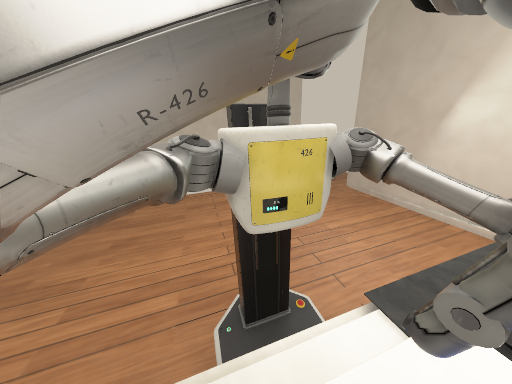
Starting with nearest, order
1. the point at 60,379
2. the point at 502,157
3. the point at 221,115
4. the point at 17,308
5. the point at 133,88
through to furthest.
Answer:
the point at 133,88, the point at 60,379, the point at 17,308, the point at 502,157, the point at 221,115

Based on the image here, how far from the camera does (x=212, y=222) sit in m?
2.373

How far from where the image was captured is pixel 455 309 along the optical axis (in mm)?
69

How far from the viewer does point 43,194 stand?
7.2cm

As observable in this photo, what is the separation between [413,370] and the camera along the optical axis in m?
0.177

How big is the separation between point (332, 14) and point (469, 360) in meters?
0.328

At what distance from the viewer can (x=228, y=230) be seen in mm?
2172

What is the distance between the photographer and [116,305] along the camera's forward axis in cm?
128.9

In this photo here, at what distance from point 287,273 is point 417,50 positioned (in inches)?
121.25

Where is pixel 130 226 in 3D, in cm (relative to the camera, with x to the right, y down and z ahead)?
(-164.7, 45.3, 236.2)

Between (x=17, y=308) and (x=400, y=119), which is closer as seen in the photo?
(x=17, y=308)

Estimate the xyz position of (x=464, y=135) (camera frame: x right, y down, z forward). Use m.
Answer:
(2.209, -0.599, 1.907)

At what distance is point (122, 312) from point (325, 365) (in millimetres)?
1483

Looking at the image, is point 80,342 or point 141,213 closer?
point 80,342

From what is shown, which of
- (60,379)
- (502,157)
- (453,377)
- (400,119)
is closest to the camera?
(453,377)

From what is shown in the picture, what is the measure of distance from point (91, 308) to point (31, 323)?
33.3cm

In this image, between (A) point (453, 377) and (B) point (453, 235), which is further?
(B) point (453, 235)

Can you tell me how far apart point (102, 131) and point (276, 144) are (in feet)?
1.226

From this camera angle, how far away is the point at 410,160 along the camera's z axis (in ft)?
1.430

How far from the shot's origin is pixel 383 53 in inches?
100.59

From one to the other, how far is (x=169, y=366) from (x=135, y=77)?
4.470 ft

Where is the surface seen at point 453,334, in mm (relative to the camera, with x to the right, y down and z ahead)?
(78, 56, 71)

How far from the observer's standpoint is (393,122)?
100.80 inches
